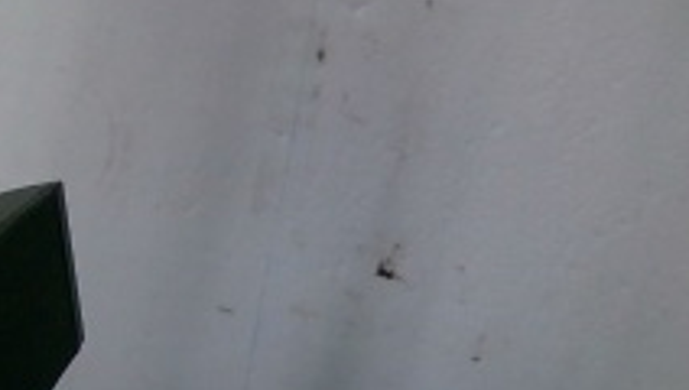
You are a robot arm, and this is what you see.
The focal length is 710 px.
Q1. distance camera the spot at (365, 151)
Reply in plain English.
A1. The spot at (365, 151) has a depth from the camera of 23.7 centimetres.

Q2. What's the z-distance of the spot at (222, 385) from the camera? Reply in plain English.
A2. Seen from the camera, the spot at (222, 385) lies at a depth of 25.0 centimetres.

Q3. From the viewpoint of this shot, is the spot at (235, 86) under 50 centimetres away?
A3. yes

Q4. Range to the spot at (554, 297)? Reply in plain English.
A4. The spot at (554, 297) sits 23.7 centimetres from the camera.

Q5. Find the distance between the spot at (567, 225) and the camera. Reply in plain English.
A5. The depth of the spot at (567, 225) is 23.4 centimetres.

